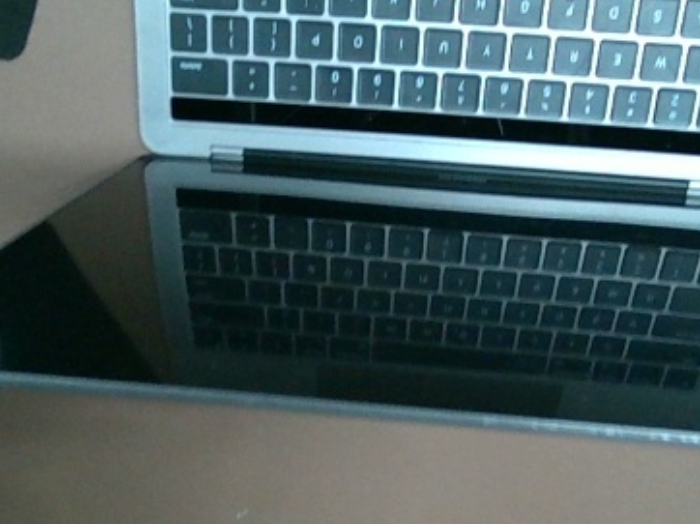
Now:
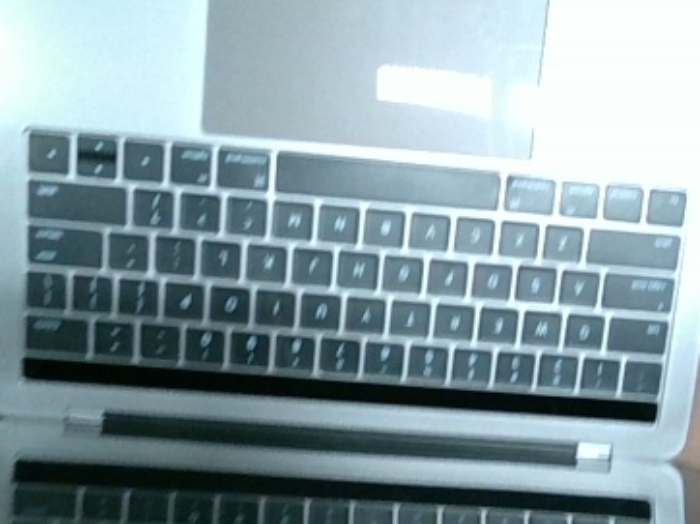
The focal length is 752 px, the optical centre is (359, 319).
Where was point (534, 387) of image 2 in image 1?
[650, 123]
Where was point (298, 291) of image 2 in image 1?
[422, 26]
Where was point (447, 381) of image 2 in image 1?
[563, 117]
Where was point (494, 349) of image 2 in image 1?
[611, 83]
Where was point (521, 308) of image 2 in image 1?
[641, 40]
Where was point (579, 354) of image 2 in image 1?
[697, 88]
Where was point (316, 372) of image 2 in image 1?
[438, 108]
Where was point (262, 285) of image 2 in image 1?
[387, 21]
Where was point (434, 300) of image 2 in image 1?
[553, 33]
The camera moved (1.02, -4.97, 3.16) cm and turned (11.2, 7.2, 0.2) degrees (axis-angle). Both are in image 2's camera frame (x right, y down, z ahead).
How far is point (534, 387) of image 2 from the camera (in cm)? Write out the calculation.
Same point in image 1: (650, 123)
Lens distortion: small
With the camera's turn undone = (650, 123) rotated by (-11.2, -7.2, -0.2) degrees = (538, 278)
Shift in y = 278 - 387 = -109 px
Pixels from centre = 278 - 319 = -41 px
Depth = (focal length * move down - pixels from centre * move ahead) / shift = (752 * (-4.97) - (-41) * 3.16) / (-109) = (-3737.44 - (-129.56)) / (-109) = -3607.88 / (-109) = 33.1 cm
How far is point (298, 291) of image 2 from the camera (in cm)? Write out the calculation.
Same point in image 1: (422, 26)
Lens distortion: small
With the camera's turn undone = (422, 26) rotated by (-11.2, -7.2, -0.2) degrees = (325, 186)
Shift in y = 186 - 291 = -105 px
Pixels from centre = 186 - 319 = -133 px
Depth = (focal length * move down - pixels from centre * move ahead) / shift = (752 * (-4.97) - (-133) * 3.16) / (-105) = (-3737.44 - (-420.28)) / (-105) = -3317.16 / (-105) = 31.6 cm
